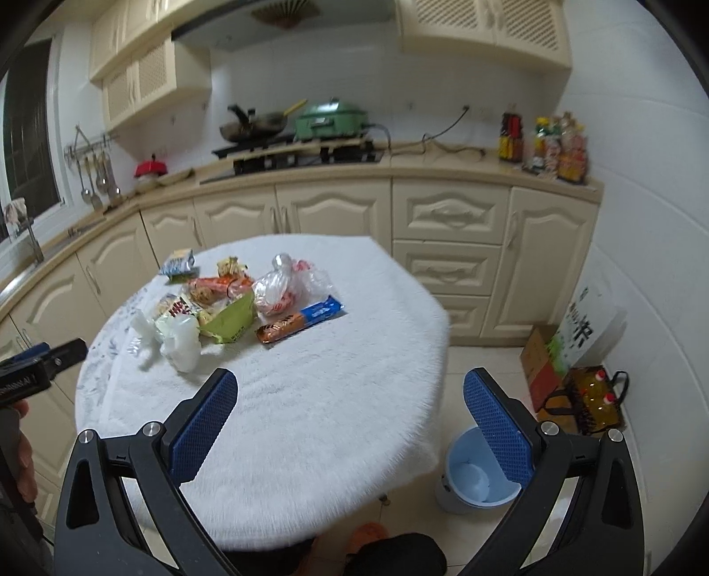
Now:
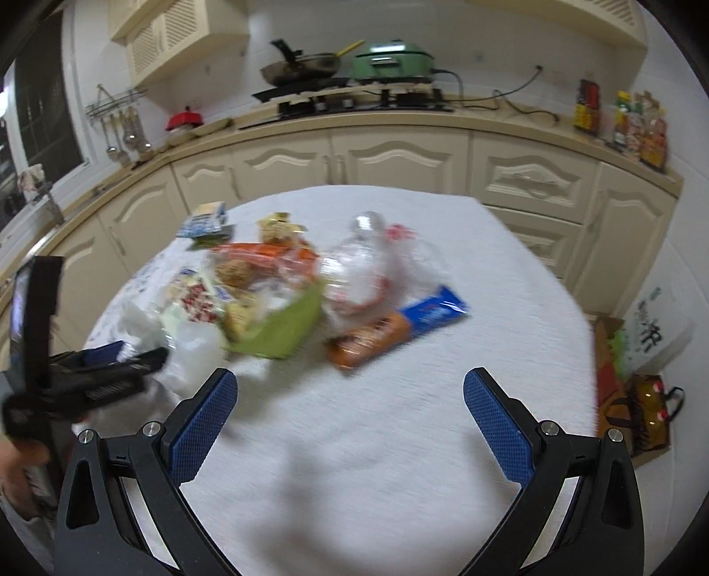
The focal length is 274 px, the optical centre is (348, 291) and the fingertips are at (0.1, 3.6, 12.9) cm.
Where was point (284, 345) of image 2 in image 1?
[230, 329]
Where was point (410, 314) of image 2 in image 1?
[306, 312]
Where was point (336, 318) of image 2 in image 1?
[263, 317]
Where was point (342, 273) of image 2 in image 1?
[264, 291]
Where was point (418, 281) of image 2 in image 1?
[313, 294]
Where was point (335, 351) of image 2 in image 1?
[261, 334]
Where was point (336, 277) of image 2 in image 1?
[261, 293]
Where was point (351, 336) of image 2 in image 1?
[270, 325]
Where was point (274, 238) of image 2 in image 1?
[227, 273]
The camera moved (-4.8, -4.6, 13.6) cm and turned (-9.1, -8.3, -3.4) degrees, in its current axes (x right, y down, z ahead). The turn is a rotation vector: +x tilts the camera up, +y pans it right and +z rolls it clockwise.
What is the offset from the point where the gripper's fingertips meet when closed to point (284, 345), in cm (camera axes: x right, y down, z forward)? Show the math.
Match in image 1: (230, 329)
Lens distortion: small
With the camera's turn undone = (230, 329) rotated by (9.1, 8.3, 3.4) degrees = (275, 279)
Parallax in y = 279 - 345 = -66 px
Pixels from centre = 279 - 291 = -12 px
Depth = (focal length * move down - pixels from centre * move ahead) / parallax = (274 * (-4.6) - (-12) * 13.6) / (-66) = (-1260.4 - (-163.2)) / (-66) = -1097.2 / (-66) = 16.6 cm
Right of the camera = (x - centre x) * depth / focal length = (284 - 348) * 16.6 / 274 = -3.9 cm
Down from the camera = (y - centre y) * depth / focal length = (345 - 291) * 16.6 / 274 = 3.3 cm
Offset = (right, down, depth) - fingertips = (-3.9, 3.3, 16.6) - (0.1, 3.6, 12.9) = (-4.0, -0.3, 3.7) cm
Between the fingers? no
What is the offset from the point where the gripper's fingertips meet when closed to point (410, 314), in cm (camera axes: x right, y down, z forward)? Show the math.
Match in image 1: (306, 312)
Lens distortion: small
With the camera's turn undone = (306, 312) rotated by (9.1, 8.3, 3.4) degrees = (346, 267)
Parallax in x = 346 - 410 = -64 px
Pixels from centre = 346 - 348 = -2 px
Depth = (focal length * move right - pixels from centre * move ahead) / parallax = (274 * (-4.8) - (-2) * 13.6) / (-64) = (-1315.2 - (-27.2)) / (-64) = -1288 / (-64) = 20.1 cm
Right of the camera ≈ 4.7 cm
Down from the camera ≈ 1.8 cm
Offset = (right, down, depth) - fingertips = (4.7, 1.8, 20.1) - (0.1, 3.6, 12.9) = (4.6, -1.8, 7.2) cm
Between the fingers? no
